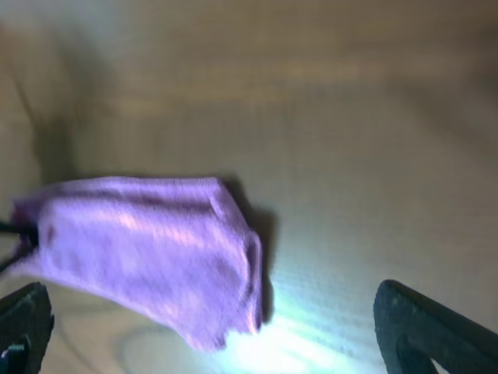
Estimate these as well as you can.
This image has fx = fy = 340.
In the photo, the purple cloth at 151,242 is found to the left of the gripper.
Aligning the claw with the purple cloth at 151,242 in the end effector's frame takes 0.049 metres to the left and 0.097 metres down.
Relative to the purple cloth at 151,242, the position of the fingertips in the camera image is lower.
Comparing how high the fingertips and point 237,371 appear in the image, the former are higher.
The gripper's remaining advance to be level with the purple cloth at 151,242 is 0.173 metres.
